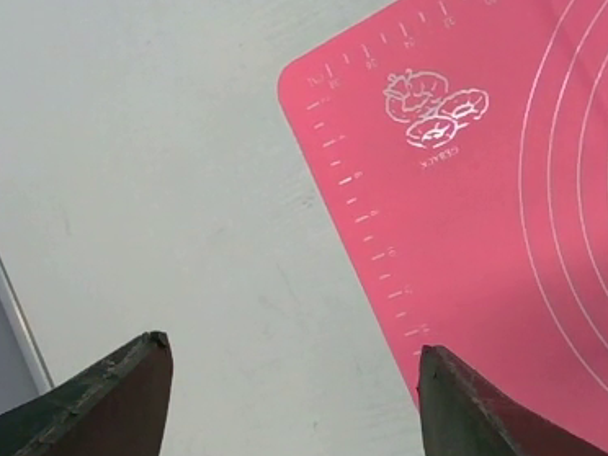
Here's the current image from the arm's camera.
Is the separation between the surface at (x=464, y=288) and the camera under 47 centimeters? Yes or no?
Yes
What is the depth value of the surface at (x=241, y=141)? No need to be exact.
~36 centimeters
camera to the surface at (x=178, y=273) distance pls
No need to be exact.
~37 centimeters
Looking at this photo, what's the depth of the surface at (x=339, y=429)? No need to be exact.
~35 centimeters
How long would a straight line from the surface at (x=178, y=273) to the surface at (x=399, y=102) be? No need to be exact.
~14 centimeters
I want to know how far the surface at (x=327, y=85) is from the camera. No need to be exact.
~34 centimeters
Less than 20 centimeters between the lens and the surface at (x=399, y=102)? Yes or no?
No
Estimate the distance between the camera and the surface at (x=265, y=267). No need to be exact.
~36 centimeters
